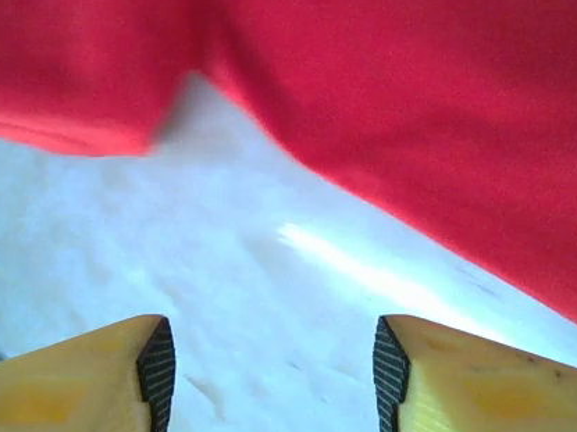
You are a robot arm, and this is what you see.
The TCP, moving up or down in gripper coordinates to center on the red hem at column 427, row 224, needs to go 1.2 in down.
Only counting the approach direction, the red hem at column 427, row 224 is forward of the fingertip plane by 3.0 in.
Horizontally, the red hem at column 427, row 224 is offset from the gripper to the right.
